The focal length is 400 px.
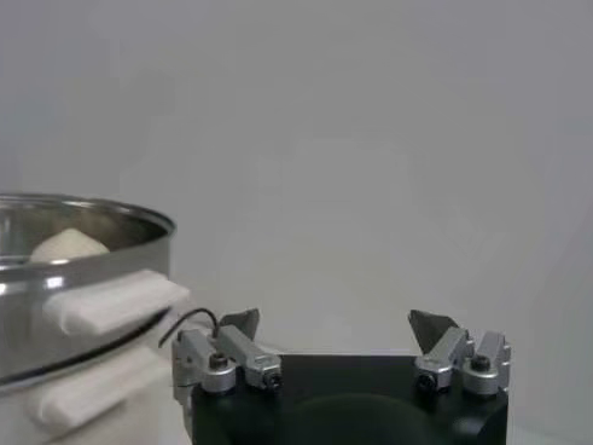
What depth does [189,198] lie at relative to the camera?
2.179 ft

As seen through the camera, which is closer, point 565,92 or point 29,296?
point 29,296

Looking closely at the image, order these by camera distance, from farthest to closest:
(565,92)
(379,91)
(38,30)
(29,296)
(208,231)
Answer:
(38,30) > (208,231) > (379,91) > (565,92) > (29,296)

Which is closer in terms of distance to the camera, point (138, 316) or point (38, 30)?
point (138, 316)

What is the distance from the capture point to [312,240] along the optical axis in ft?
1.885

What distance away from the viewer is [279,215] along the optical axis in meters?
0.593

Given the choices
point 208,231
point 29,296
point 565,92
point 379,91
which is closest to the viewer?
point 29,296

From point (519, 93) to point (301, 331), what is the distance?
0.431 m

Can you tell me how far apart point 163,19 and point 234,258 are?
0.405m

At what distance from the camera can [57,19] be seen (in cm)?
76.6

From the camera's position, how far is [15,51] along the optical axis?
0.826 meters

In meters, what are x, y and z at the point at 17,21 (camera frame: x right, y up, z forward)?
(-0.555, 0.401, 0.815)

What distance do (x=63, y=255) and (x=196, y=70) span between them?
369 mm

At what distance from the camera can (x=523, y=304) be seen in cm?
46.4

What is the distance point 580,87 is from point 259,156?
1.355 feet

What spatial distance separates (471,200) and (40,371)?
17.80 inches

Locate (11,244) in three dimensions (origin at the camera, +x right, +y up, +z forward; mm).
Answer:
(-321, -25, 460)

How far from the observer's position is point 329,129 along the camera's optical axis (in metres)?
0.546

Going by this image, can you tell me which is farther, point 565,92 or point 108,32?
point 108,32

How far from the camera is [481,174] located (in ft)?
1.531

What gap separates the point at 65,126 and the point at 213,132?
347 mm

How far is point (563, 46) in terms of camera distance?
1.364 feet

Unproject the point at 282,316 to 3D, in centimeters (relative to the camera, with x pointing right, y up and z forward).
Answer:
(-2.1, -14.4, 61.1)
